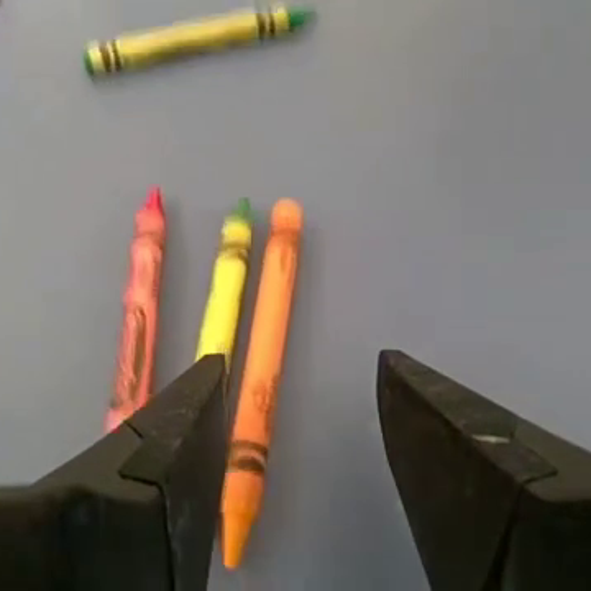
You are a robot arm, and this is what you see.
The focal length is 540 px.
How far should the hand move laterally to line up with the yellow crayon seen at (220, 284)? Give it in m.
left 0.018 meters
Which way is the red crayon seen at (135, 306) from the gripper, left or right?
left
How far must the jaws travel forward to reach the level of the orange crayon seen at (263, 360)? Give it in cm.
1.6 centimeters
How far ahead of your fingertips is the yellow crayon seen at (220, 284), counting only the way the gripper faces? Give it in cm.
3.4 centimeters
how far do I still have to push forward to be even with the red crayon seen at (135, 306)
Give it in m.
0.031 meters
